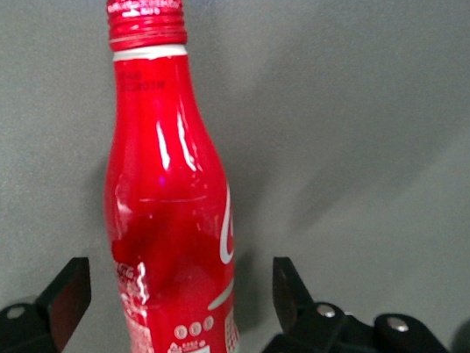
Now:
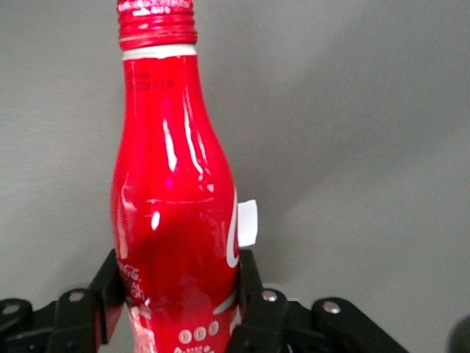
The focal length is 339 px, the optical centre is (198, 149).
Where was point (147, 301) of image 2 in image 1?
moved
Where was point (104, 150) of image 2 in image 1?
[19, 139]
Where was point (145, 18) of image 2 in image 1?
moved
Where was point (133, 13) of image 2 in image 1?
moved
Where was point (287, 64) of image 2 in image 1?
[247, 13]
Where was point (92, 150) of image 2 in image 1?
[3, 140]
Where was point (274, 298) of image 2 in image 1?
on the gripper
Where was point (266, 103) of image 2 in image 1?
[223, 65]
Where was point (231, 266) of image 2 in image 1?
moved
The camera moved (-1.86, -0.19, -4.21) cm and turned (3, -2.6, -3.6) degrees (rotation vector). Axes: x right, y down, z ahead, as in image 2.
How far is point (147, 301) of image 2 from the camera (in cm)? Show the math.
Match in image 1: it moved, so can't triangulate
Estimated depth ≈ 11.7 cm
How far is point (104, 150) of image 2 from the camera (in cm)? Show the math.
Match in image 1: (19, 139)
Lens distortion: small
With the camera's turn undone = (19, 139) rotated by (-3, 2.6, 3.6) degrees = (39, 146)
Parallax in x = 39 - 104 = -65 px
Pixels from centre = 39 - 198 = -159 px
Depth = (focal length × move right - pixels from centre × move ahead) / parallax = (339 × (-1.86) - (-159) × (-4.21)) / (-65) = (-630.54 - 669.39) / (-65) = -1299.93 / (-65) = 20.0 cm
